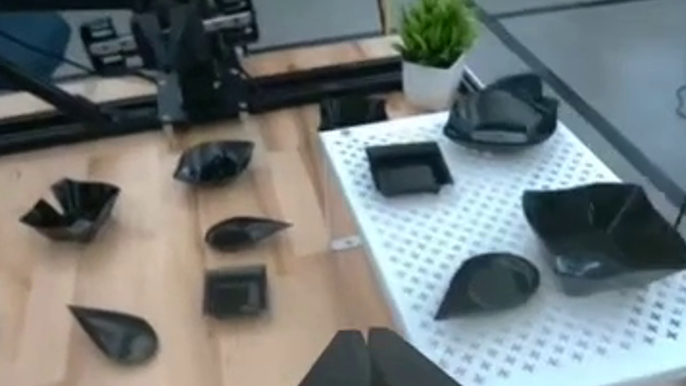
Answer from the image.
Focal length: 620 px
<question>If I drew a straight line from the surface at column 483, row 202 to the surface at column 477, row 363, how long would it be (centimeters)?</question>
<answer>15.5cm</answer>
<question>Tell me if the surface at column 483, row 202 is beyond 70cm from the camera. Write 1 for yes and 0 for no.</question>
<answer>0</answer>
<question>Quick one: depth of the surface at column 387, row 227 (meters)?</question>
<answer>0.477m</answer>
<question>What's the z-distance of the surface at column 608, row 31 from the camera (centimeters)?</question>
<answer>312.7cm</answer>
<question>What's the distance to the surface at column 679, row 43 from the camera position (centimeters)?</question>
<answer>300.5cm</answer>
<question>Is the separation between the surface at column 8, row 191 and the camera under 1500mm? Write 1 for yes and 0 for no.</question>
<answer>1</answer>
